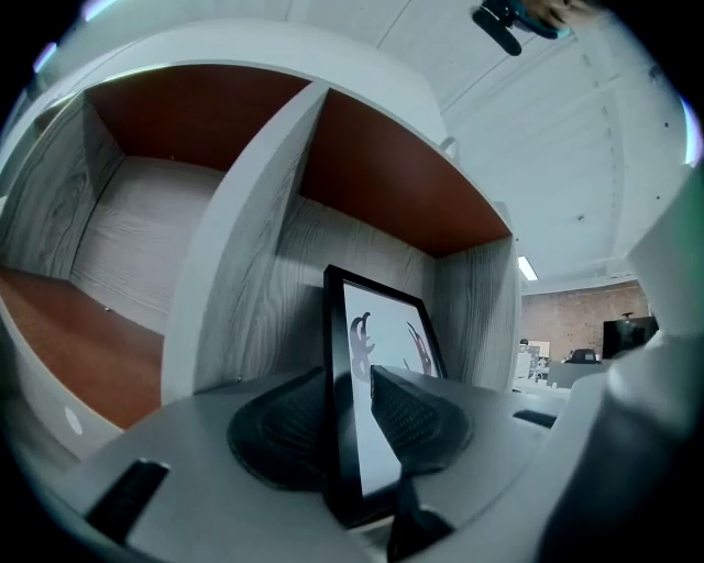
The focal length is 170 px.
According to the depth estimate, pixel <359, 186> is 163 millimetres from the camera.
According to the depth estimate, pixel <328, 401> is 100 millimetres from the camera.
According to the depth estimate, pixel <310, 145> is 120 millimetres from the camera.
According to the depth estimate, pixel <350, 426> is 94 millimetres from the camera.
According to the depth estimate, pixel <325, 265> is 197 millimetres from the camera.
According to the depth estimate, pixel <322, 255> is 197 millimetres from the camera.
